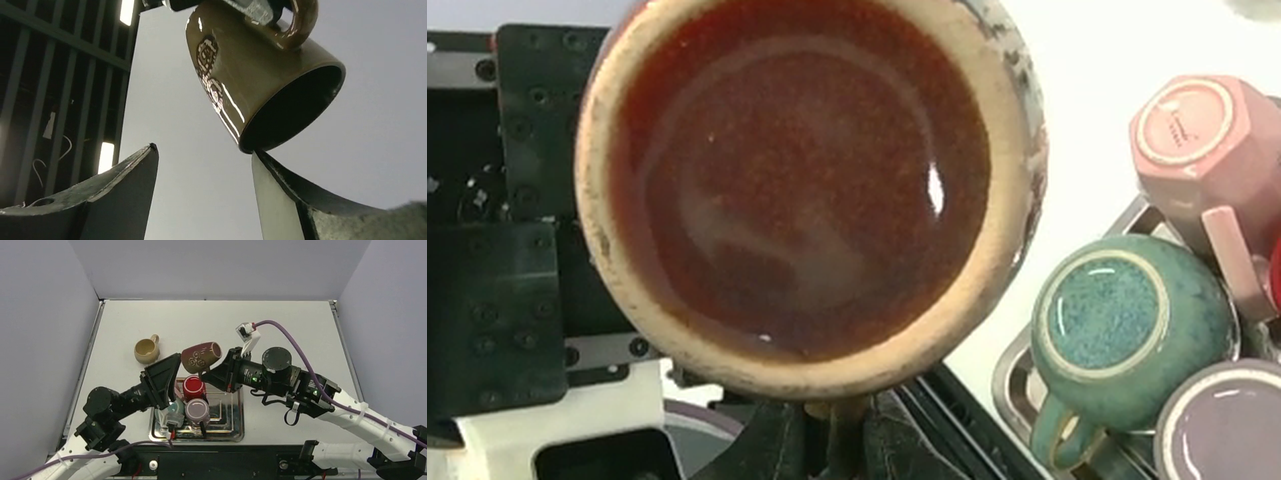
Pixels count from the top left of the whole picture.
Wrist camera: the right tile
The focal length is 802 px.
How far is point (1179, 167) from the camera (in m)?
0.390
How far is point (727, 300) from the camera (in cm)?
10.9
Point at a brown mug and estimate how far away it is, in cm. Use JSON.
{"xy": [808, 151], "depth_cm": 10.4}
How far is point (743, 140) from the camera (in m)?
0.104
